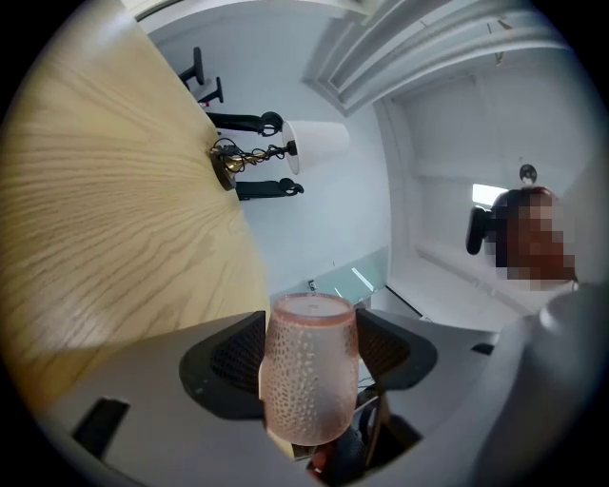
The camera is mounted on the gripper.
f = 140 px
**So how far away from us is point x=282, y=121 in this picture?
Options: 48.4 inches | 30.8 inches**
30.8 inches

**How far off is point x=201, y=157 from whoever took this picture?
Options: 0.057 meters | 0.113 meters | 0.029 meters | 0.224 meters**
0.224 meters

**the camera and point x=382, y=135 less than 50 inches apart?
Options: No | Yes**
No

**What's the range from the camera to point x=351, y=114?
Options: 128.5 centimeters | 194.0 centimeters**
128.5 centimeters

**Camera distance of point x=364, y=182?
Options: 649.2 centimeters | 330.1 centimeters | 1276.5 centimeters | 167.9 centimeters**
167.9 centimeters

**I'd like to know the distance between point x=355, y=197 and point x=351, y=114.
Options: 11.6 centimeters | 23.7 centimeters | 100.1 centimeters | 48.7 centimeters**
100.1 centimeters

